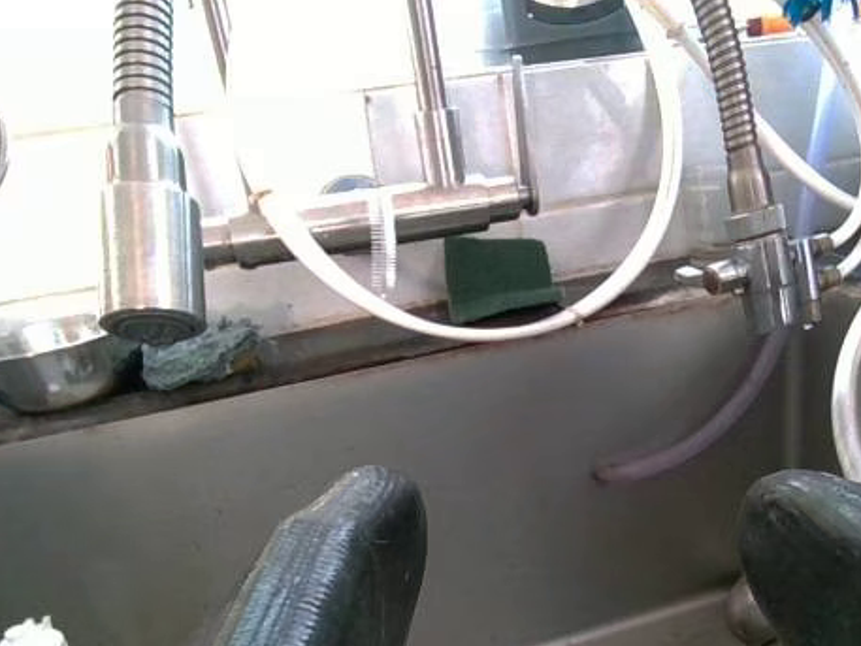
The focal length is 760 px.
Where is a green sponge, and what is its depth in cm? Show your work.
Location: (494, 275)
Edge pixels: (447, 281), (551, 272)
Apparent span = √((551 − 447)² + (281 − 272)²) = 104 px
Real span ≈ 6.0 cm
Distance = focal length × real span ÷ apparent span = 760 × 6.0 ÷ 104 = 43.8 cm
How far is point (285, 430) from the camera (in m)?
0.392
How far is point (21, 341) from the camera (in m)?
0.383
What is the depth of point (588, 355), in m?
0.428
